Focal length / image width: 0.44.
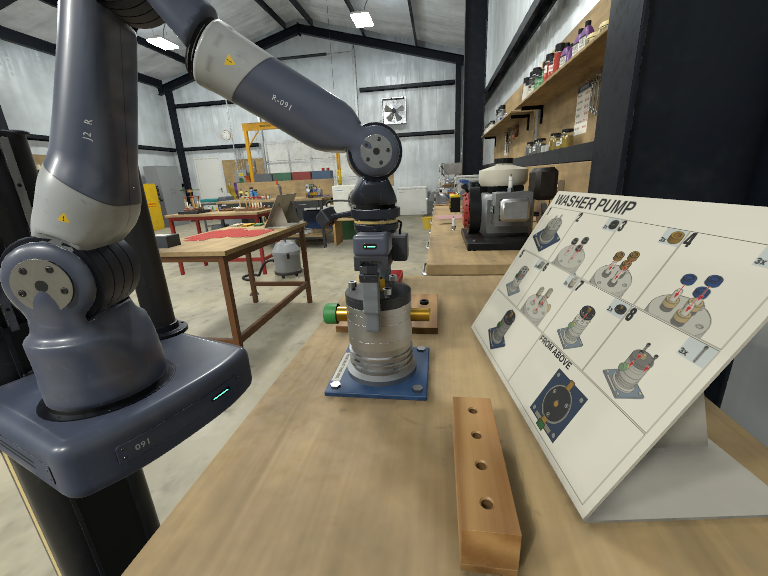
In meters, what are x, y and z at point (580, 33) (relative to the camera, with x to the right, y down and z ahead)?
(1.000, -1.296, 1.786)

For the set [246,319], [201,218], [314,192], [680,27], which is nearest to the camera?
[680,27]

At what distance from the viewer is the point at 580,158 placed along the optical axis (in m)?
1.796

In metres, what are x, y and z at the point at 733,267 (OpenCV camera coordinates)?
(0.290, -0.017, 0.291)

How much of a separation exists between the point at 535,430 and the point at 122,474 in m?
0.513

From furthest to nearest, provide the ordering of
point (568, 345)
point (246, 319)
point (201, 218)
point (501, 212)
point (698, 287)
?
point (201, 218) > point (246, 319) > point (501, 212) > point (568, 345) > point (698, 287)

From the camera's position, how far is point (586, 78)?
201.1 centimetres

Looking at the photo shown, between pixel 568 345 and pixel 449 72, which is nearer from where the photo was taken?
pixel 568 345

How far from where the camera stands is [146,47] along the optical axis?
8934mm

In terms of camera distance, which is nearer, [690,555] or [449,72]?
[690,555]

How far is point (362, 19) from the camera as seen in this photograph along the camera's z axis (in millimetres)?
7280

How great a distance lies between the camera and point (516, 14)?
160.05 inches

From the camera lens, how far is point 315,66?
10.394 m

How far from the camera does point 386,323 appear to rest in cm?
49.7

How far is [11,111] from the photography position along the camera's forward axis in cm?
731.5

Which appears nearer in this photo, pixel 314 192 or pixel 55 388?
pixel 55 388

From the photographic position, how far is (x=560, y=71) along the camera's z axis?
1881 mm

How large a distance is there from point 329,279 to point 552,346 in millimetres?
3956

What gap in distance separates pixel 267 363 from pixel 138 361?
1.987 metres

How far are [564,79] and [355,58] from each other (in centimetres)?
994.2

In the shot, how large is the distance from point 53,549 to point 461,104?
11466mm

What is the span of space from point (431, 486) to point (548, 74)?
260.3cm

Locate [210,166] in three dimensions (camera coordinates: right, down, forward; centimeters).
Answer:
(-583.2, -408.4, 1179.3)
